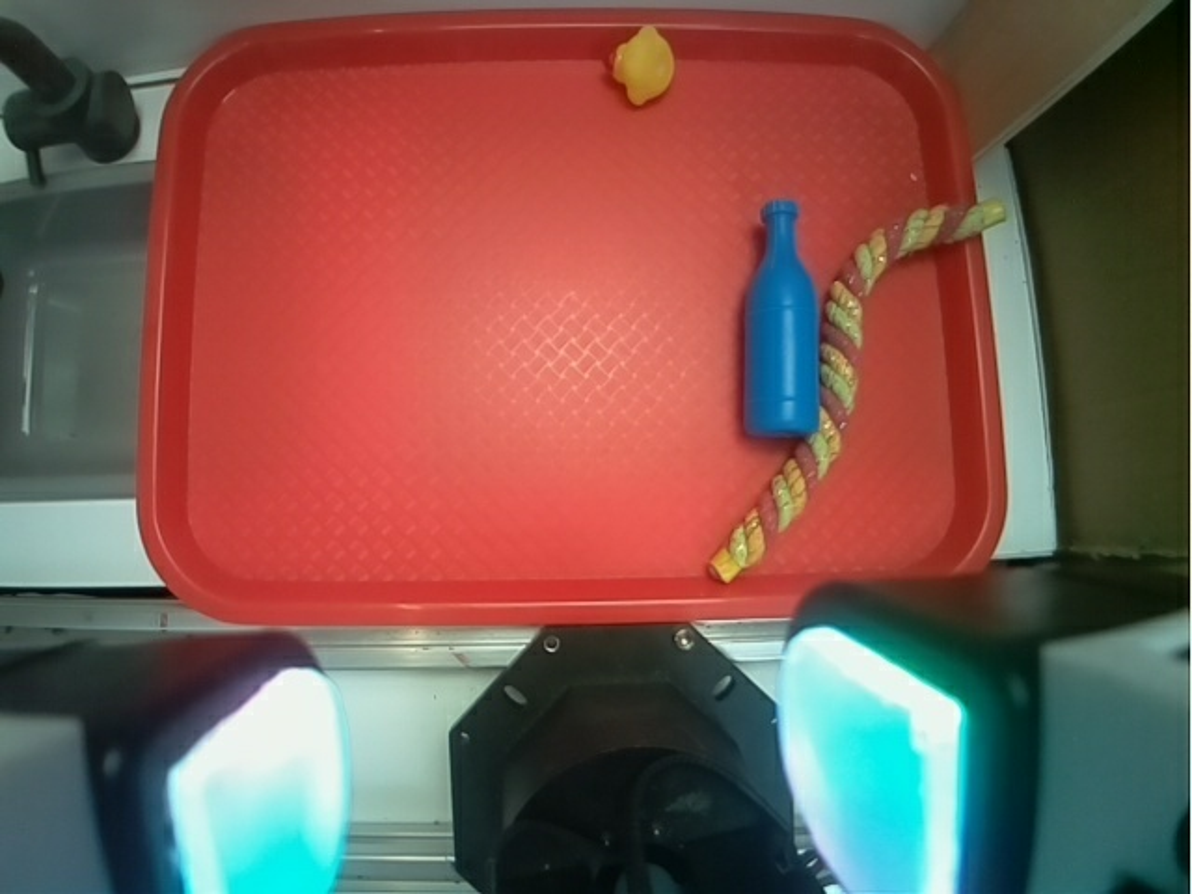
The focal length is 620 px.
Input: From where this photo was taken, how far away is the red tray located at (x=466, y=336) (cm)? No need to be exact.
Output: Roughly 29 cm.
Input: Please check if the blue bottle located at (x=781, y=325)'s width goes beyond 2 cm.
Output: Yep.
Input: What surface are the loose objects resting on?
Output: They are on a red plastic tray with a textured surface.
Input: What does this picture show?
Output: It shows a robot gripper's view of a tray with a blue bottle, a twisted rope-like object and a small yellow toy.
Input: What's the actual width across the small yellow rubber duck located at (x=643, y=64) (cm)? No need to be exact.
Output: Roughly 3 cm.
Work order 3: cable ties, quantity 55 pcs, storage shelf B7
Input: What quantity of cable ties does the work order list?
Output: The work order lists 55 pcs of cable ties.
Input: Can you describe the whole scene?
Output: A red tray holds a blue bottle, a twisted yellow and pink rope-like object, and a small yellow toy near its far edge. A grey basin with a dark faucet is to the left, and a brown panel is to the right. Dark gripper parts with glowing cyan and white areas show along the bottom.
